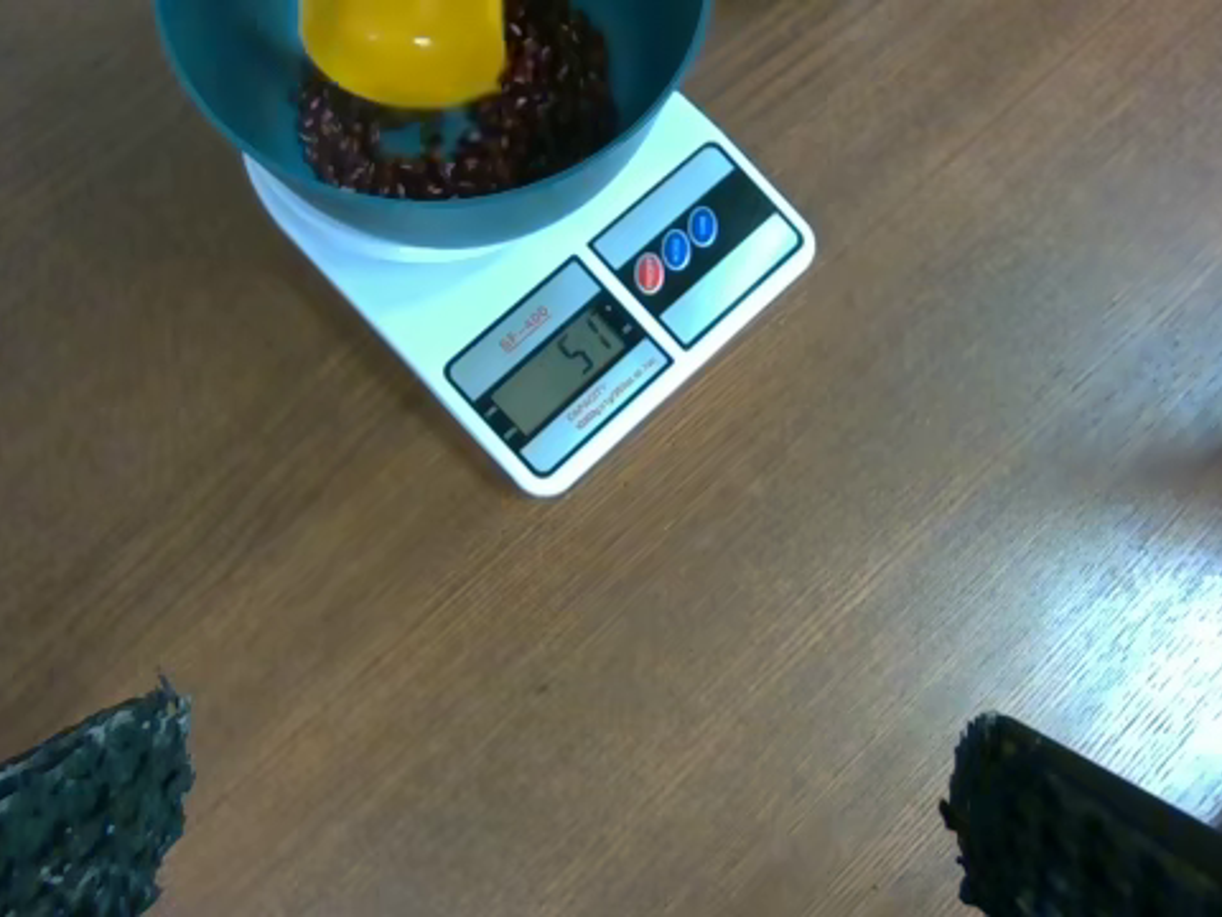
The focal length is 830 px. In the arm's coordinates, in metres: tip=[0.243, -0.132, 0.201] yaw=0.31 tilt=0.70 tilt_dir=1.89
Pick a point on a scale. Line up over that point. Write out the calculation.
Scale: at (622, 317)
Where the gripper would land: (585, 693)
Offset right in the image: about 0.013 m
Offset up in the image: about 0.139 m
Image right, in the arm's axes = (cos(yaw), sin(yaw)) = (cos(0.31), sin(0.31)) = (0.952, 0.305)
Image up, in the arm's axes = (-sin(yaw), cos(yaw)) = (-0.305, 0.952)
Move = offset right * image right + offset up * image up = 0.013 * (0.952, 0.305) + 0.139 * (-0.305, 0.952) = (-0.030, 0.136) m
New position = tip + move = (0.243, -0.132) + (-0.030, 0.136) = (0.213, 0.004) m
Distance to move = sqrt((-0.030)^2 + 0.136^2) = 0.139 m
Lined up before the move (within 0.02 m)? 0.139 >= 0.02, so no
